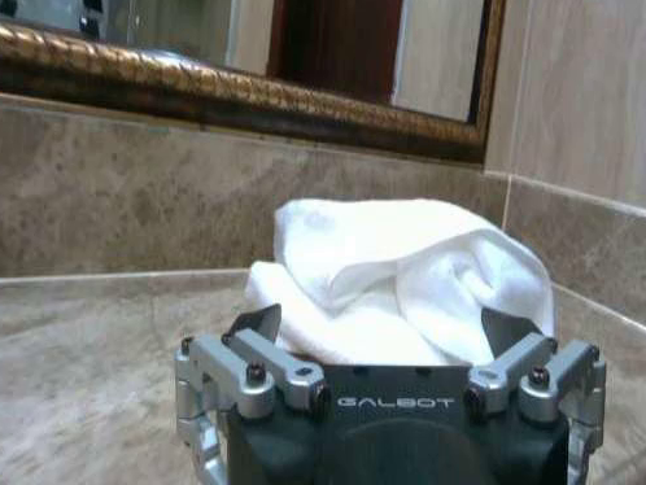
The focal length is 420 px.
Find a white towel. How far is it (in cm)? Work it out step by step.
Position in the image: (379, 283)
Endpoints: (248, 282), (549, 282)
Size in pixels = 549 - 248 = 301 px
Actual size ≈ 26.7 cm
Distance = focal length × actual size / size in pixels = 420 × 26.7 / 301 = 37.3 cm
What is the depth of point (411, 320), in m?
0.33
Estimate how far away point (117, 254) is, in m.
0.41
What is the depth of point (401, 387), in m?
0.13
